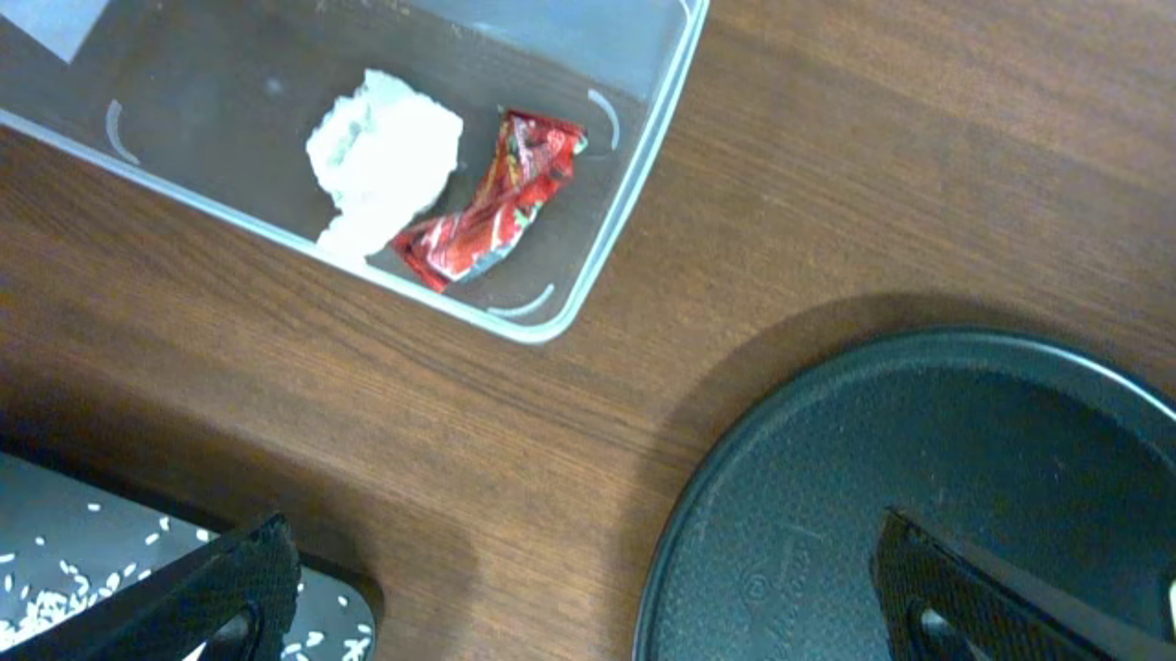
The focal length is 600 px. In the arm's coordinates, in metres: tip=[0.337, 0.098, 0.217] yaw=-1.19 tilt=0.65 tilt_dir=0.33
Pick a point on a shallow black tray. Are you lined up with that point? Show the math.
Shallow black tray: pixel (350, 606)
Where the gripper would land if it went straight down: (567, 476)
Gap right in the image ≈ -0.105 m
Gap up in the image ≈ -0.063 m
Image right, in the arm's axes = (cos(yaw), sin(yaw)) = (cos(-1.19), sin(-1.19)) = (0.372, -0.928)
Image up, in the arm's axes = (-sin(yaw), cos(yaw)) = (0.928, 0.372)
Move = gap right * image right + gap up * image up = -0.105 * (0.372, -0.928) + (-0.063) * (0.928, 0.372) = (-0.098, 0.074) m
Target = tip + move = (0.337, 0.098) + (-0.098, 0.074) = (0.239, 0.172) m
Length of the move = sqrt((-0.098)^2 + 0.074^2) = 0.123 m
Lined up (within 0.02 m)? 0.123 >= 0.02, so no
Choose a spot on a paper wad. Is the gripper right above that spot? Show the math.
Paper wad: pixel (383, 156)
Where the gripper would land if it went straight down: (567, 476)
Gap right in the image ≈ -0.098 m
Gap up in the image ≈ 0.161 m
Image right, in the arm's axes = (cos(yaw), sin(yaw)) = (cos(-1.19), sin(-1.19)) = (0.372, -0.928)
Image up, in the arm's axes = (-sin(yaw), cos(yaw)) = (0.928, 0.372)
Move = gap right * image right + gap up * image up = -0.098 * (0.372, -0.928) + 0.161 * (0.928, 0.372) = (0.113, 0.151) m
Target = tip + move = (0.337, 0.098) + (0.113, 0.151) = (0.450, 0.249) m
Length of the move = sqrt(0.113^2 + 0.151^2) = 0.189 m
Lined up (within 0.02 m)? 0.189 >= 0.02, so no
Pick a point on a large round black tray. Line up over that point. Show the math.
Large round black tray: pixel (919, 480)
Where the gripper would land if it went straight down: (567, 476)
Gap right in the image ≈ 0.190 m
Gap up in the image ≈ 0.001 m
Image right, in the arm's axes = (cos(yaw), sin(yaw)) = (cos(-1.19), sin(-1.19)) = (0.372, -0.928)
Image up, in the arm's axes = (-sin(yaw), cos(yaw)) = (0.928, 0.372)
Move = gap right * image right + gap up * image up = 0.190 * (0.372, -0.928) + 0.001 * (0.928, 0.372) = (0.072, -0.176) m
Target = tip + move = (0.337, 0.098) + (0.072, -0.176) = (0.409, -0.078) m
Length of the move = sqrt(0.072^2 + (-0.176)^2) = 0.190 m
Lined up before the move (within 0.02 m)? 0.190 >= 0.02, so no
